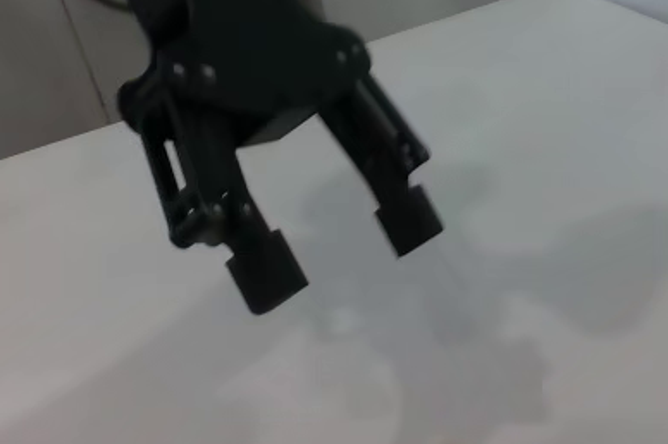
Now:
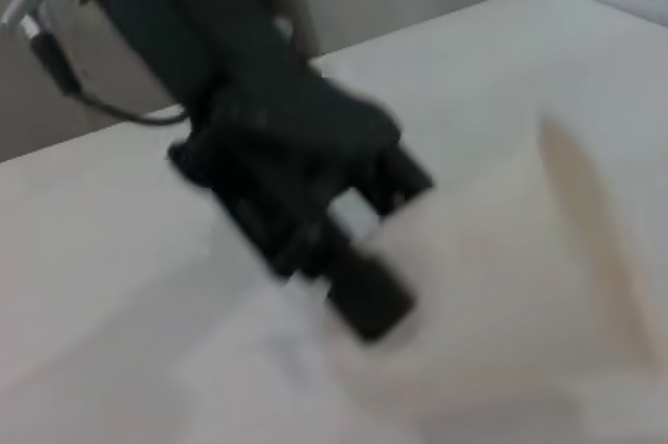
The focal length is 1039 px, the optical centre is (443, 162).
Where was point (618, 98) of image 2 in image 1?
[631, 100]
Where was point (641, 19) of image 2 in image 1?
[655, 21]
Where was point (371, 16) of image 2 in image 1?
[382, 15]
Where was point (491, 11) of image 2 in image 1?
[504, 10]
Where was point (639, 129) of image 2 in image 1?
[652, 131]
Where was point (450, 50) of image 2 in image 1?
[461, 49]
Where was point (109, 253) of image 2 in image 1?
[116, 246]
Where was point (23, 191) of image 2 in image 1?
[31, 183]
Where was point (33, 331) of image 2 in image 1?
[38, 322]
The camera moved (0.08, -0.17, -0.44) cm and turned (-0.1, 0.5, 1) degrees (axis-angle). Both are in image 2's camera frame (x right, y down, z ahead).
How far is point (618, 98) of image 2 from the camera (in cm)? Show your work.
Same point in image 1: (631, 100)
Lens distortion: small
Corrected for the turn = (631, 100) rotated by (0.1, -0.5, -1) degrees = (621, 95)
Disparity in x = 621 - 618 = 3 px, too small to triangulate
Depth: about 63.5 cm
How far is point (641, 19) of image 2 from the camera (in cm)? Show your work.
Same point in image 1: (655, 21)
Lens distortion: small
Corrected for the turn = (655, 21) rotated by (0.1, -0.5, -1) degrees = (643, 16)
Disparity in y = 16 - 19 = -3 px, too small to triangulate
Depth: about 74.0 cm
